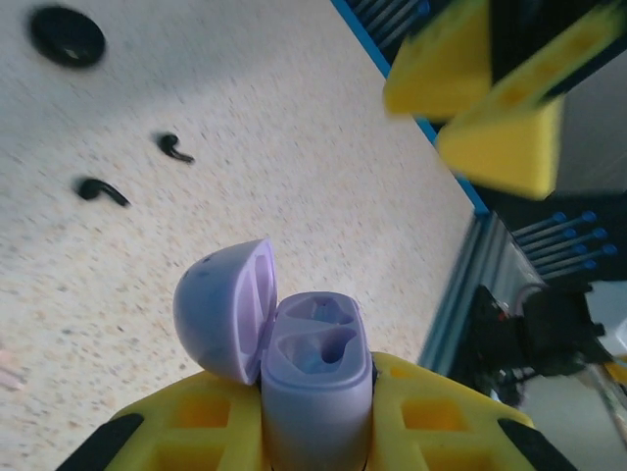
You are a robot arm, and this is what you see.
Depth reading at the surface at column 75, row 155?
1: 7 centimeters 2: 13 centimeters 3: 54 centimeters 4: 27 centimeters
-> 4
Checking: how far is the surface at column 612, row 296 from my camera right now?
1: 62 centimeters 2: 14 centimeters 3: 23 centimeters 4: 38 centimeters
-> 4
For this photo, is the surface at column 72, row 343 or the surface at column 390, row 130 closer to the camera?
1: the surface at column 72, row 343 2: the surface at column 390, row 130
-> 1
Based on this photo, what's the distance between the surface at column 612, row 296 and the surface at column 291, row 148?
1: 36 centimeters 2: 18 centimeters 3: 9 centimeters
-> 1
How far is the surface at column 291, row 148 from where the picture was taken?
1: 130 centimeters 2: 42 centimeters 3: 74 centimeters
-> 2
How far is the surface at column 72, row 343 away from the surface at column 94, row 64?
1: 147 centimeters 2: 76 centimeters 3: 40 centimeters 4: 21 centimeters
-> 4
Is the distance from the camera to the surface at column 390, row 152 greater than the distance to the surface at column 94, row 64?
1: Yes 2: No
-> 1
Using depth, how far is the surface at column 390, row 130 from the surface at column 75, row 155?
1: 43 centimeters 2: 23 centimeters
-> 1
